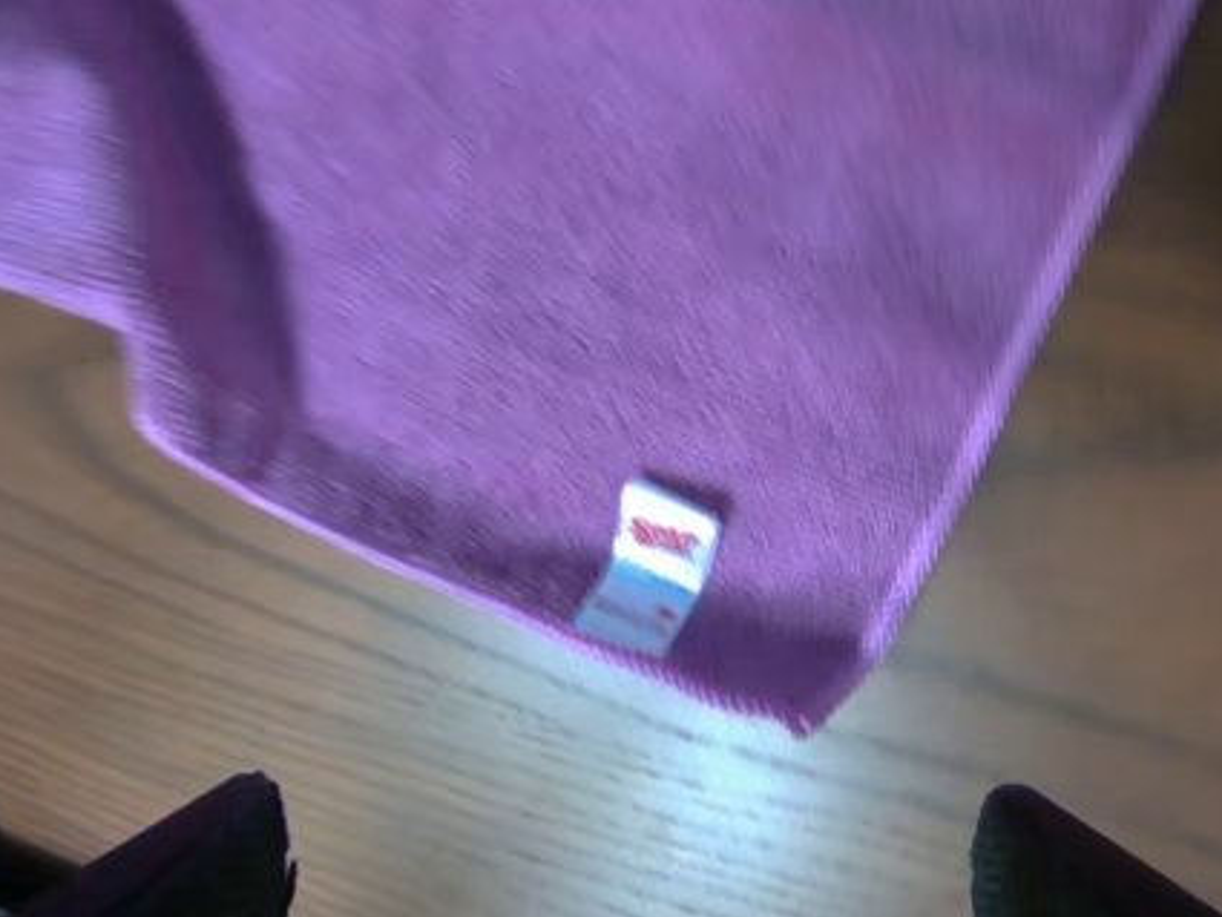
Side to side, the width of the small white tag is about 0.02 metres.
The estimated length of the small white tag is 0.04 metres.
The purple microfibre cloth appears at a camera distance of 0.20 metres.
Seen from the camera, the small white tag lies at a depth of 0.21 metres.
distance from the small white tag at [636, 610] to the purple microfibre cloth at [513, 251] is roughly 0.08 metres
